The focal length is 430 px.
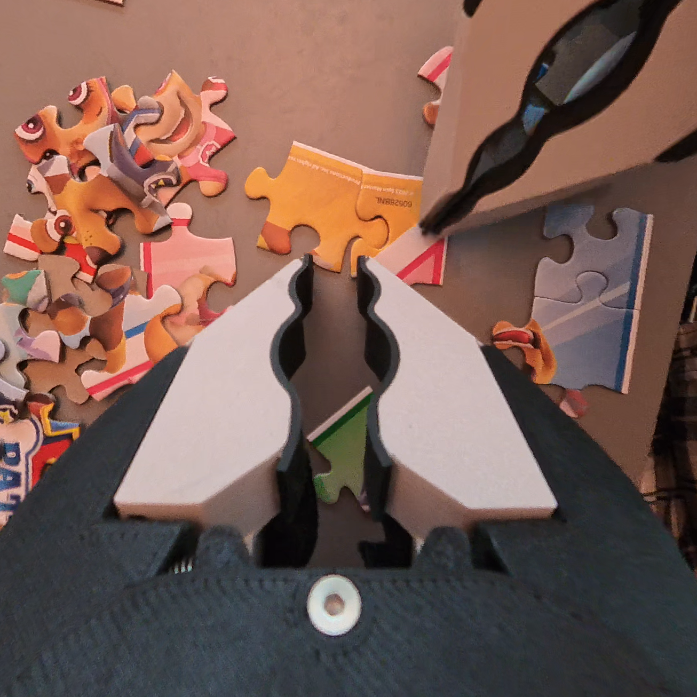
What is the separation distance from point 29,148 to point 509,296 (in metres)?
0.18

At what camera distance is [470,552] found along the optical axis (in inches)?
2.60

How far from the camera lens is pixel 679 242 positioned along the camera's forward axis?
15.8cm

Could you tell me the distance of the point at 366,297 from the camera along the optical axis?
12.5 centimetres

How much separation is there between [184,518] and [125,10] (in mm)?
174

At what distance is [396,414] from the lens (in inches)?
3.15

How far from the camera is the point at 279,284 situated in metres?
0.12

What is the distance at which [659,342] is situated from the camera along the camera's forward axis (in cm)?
16.3

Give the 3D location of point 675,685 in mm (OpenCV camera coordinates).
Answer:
(35, 36, 51)

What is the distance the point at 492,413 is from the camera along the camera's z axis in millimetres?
80

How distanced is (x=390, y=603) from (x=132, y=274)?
14.0cm

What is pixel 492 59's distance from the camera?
3.90 inches

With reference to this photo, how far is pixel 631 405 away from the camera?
165 millimetres

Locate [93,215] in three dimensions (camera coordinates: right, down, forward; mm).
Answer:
(-91, -49, 147)

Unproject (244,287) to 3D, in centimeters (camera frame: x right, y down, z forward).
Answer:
(-3.8, -2.4, 15.5)
